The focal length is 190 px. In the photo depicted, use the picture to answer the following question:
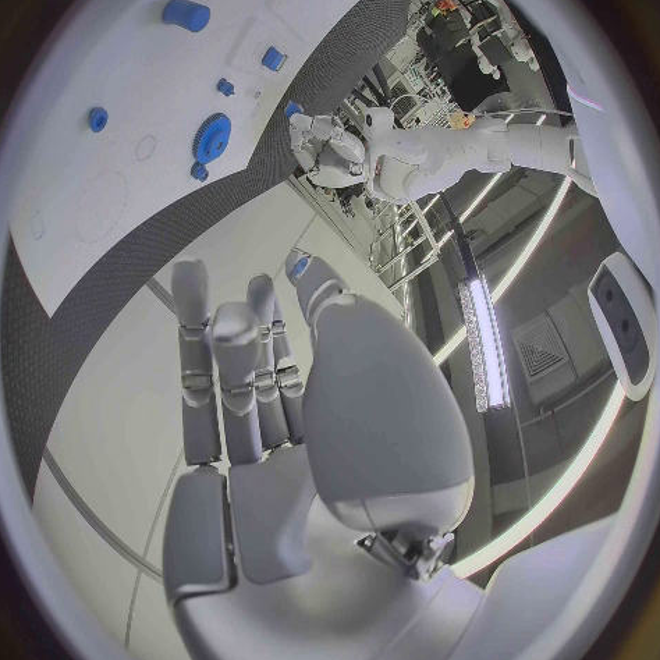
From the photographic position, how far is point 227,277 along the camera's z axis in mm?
1149

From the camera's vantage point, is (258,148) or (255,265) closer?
(258,148)

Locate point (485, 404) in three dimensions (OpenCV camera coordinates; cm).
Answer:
(49.6, 18.9, 46.9)

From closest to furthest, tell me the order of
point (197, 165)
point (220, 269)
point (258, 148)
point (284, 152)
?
point (197, 165)
point (258, 148)
point (284, 152)
point (220, 269)

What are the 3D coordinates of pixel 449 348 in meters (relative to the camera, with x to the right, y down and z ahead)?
(1.039, 0.130, 1.465)

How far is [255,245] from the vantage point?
124.7cm

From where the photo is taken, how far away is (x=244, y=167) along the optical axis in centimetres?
34.4

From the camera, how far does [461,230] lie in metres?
0.61

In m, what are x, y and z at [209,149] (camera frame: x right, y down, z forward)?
(-0.161, -0.197, 0.180)

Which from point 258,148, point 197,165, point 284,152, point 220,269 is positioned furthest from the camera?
point 220,269

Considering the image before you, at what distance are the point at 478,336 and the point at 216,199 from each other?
2.752 feet

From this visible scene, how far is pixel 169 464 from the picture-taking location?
34.06 inches

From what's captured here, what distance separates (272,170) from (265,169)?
2.56 inches

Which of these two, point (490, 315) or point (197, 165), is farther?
point (490, 315)

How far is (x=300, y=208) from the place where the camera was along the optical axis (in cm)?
135.6

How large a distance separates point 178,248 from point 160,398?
1.07 metres

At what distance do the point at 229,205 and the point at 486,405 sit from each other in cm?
90.8

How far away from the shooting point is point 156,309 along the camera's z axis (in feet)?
2.81

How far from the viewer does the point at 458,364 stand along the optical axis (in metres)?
2.43

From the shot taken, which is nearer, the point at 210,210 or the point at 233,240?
the point at 210,210

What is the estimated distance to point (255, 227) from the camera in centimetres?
122.0

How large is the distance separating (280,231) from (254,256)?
10.06 inches

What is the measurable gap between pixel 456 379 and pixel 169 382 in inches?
129.11
